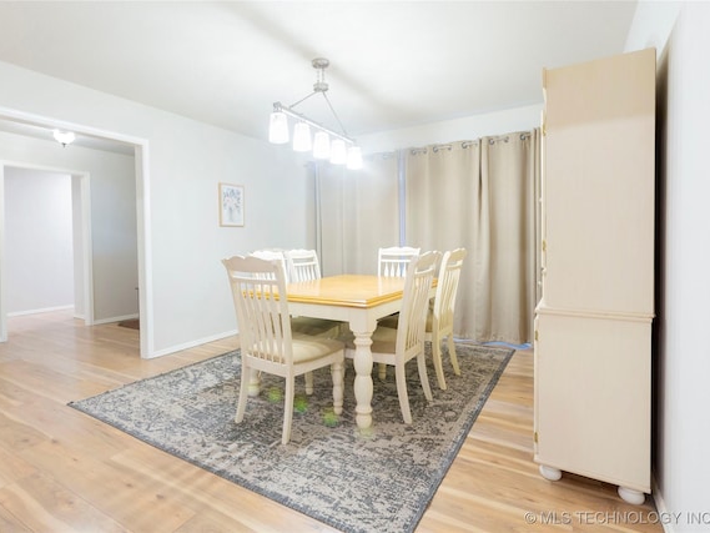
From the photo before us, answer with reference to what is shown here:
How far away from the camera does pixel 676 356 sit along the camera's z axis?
126 centimetres

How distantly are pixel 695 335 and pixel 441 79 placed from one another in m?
2.55

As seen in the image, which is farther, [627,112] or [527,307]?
[527,307]

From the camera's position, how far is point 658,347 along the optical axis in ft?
5.00

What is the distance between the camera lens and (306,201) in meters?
5.03

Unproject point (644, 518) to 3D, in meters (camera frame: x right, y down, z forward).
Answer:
(1.08, 0.94, 1.40)

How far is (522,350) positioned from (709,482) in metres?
2.67

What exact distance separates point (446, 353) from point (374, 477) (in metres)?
1.95

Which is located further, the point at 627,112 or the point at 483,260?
the point at 483,260

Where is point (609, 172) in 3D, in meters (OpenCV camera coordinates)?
(0.99, -0.36, 1.46)

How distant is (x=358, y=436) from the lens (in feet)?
6.56

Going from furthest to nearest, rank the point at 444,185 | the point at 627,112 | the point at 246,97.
the point at 444,185 → the point at 246,97 → the point at 627,112

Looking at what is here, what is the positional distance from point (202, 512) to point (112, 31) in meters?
2.64

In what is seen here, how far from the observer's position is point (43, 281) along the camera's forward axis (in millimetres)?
6001

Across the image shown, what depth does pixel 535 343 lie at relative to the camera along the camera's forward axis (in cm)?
163

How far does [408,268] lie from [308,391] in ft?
3.85

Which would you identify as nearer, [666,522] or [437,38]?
[666,522]

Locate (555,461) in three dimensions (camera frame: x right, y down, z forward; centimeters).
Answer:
(84, 82, 158)

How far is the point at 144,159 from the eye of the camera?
3.40 meters

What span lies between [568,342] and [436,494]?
0.83m

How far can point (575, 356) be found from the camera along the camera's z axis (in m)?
1.53

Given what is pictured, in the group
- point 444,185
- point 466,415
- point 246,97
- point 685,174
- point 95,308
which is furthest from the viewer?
point 95,308

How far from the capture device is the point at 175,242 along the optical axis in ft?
12.1
